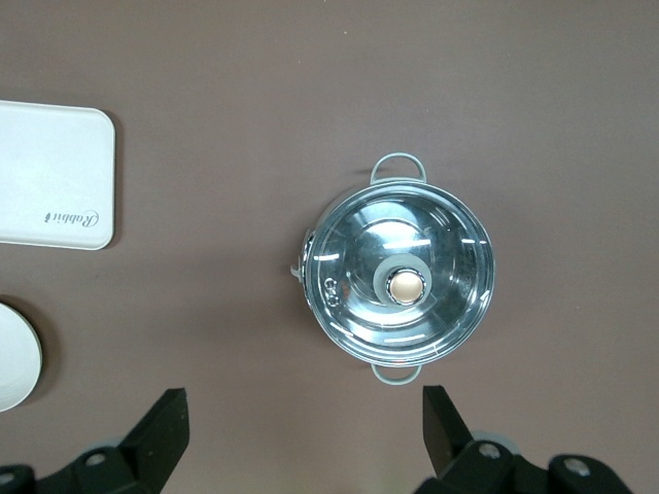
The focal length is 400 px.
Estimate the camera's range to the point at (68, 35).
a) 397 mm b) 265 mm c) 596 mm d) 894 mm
c)
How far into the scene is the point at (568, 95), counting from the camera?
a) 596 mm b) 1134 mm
a)
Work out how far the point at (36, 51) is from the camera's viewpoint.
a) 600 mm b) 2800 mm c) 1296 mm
a)
